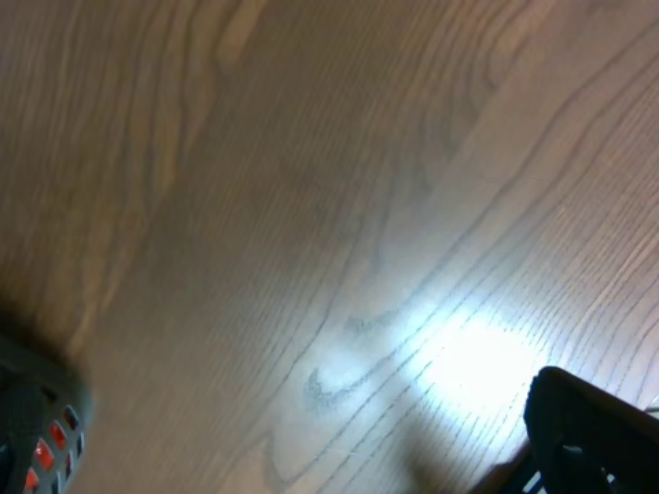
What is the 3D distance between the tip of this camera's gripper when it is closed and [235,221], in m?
0.27

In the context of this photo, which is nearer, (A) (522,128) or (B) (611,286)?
(A) (522,128)

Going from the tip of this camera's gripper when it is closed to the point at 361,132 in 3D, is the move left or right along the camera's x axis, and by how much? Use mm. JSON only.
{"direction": "right", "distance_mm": 33}

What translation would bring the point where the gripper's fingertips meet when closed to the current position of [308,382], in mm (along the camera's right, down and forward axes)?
(-10, 83, 294)

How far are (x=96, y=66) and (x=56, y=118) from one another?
5.2cm

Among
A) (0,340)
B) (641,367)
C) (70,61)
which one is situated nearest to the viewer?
(70,61)

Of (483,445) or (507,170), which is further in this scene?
(483,445)

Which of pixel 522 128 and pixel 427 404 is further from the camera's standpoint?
pixel 427 404

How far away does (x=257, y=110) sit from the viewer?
33.4cm

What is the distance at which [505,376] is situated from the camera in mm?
399

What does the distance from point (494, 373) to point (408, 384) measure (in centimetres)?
7.4

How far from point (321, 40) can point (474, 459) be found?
1.250ft

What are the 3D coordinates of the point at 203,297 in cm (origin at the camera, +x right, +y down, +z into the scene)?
(-10.6, 4.2, 36.5)

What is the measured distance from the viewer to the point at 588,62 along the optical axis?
1.124 feet

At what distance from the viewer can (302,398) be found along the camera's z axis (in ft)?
1.28

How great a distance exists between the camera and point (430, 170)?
353mm

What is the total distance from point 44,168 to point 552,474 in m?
0.38

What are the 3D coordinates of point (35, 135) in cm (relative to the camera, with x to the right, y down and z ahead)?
(-23.1, -8.8, 32.7)

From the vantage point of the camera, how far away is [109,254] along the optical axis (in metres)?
0.35

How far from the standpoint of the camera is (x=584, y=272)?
0.38 metres

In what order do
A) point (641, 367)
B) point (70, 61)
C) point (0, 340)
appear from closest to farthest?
point (70, 61) < point (0, 340) < point (641, 367)

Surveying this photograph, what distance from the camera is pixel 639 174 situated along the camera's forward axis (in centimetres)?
36.5

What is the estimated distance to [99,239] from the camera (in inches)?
13.72

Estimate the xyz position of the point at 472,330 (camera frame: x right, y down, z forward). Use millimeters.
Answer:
(119, 70, 386)

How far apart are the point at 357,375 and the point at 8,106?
0.36 meters

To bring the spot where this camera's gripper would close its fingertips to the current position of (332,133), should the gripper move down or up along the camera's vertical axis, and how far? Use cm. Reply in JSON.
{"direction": "up", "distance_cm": 12.1}

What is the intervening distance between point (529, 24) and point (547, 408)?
0.33 meters
